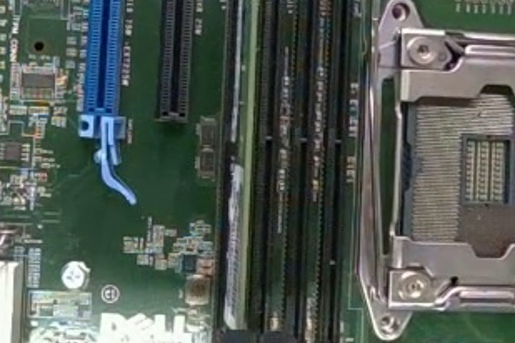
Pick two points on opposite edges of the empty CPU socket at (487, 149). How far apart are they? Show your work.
True size: about 8.4 cm
Edges: (484, 310), (490, 34)
Apparent size = sqrt((490 - 484)^2 + (310 - 34)^2) = 276 px
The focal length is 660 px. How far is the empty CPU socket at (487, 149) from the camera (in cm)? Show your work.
Depth = focal length * true size / apparent size = 660 * 8.4 / 276 = 20.1 cm
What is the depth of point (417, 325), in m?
0.20
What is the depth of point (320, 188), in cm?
19.7
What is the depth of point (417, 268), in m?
0.20
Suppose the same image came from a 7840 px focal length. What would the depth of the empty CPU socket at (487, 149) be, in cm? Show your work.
Depth = focal length * true size / apparent size = 7840 * 8.4 / 276 = 238.6 cm
